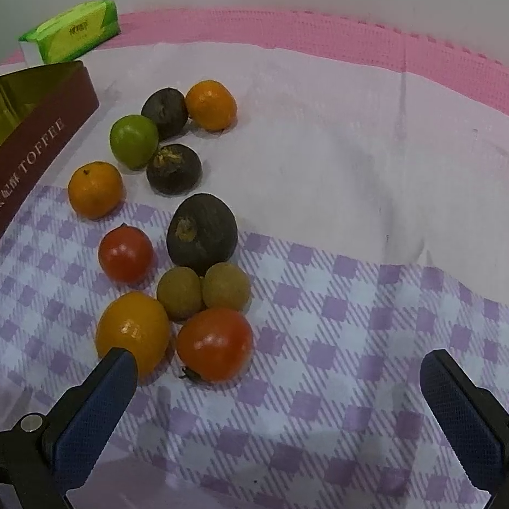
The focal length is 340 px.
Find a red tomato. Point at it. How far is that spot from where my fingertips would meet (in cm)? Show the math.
Where the fingertips would meet: at (280, 345), depth ≈ 12.9 cm
Red tomato: at (214, 343), depth ≈ 13.3 cm
Ahead = object depth - fingertip depth = 13.3 - 12.9 = 0.4 cm
Right of the fingertips ≈ -2.7 cm
Down from the fingertips ≈ 0.1 cm
Total distance = sqrt(ahead^2 + right^2 + down^2) = sqrt(0.4^2 + (-2.7)^2 + 0.1^2) = 2.7 cm
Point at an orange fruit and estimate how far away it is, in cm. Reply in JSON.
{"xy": [133, 328], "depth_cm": 13.2}
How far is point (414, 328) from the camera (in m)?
0.153
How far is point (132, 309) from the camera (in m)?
0.136
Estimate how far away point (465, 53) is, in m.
0.353
